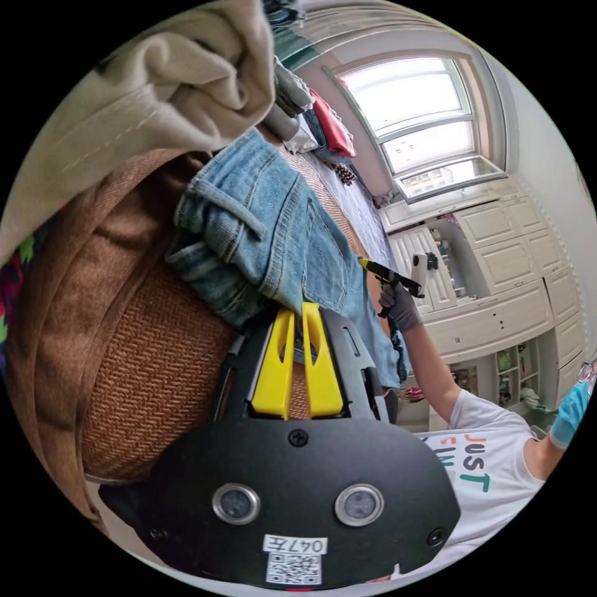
Is the gap between the camera and pixel 150,267 smaller than 0.073 m?
Answer:
no
For this image, is pixel 166,231 less than 0.1 m away from the camera?
Answer:
no
How far away does pixel 161,372 sit from the point where this was shot? Answer in a sentence.
Answer:
The camera is 0.145 m from pixel 161,372.
Under 2.7 m from the camera, pixel 352,224?
Answer:
yes
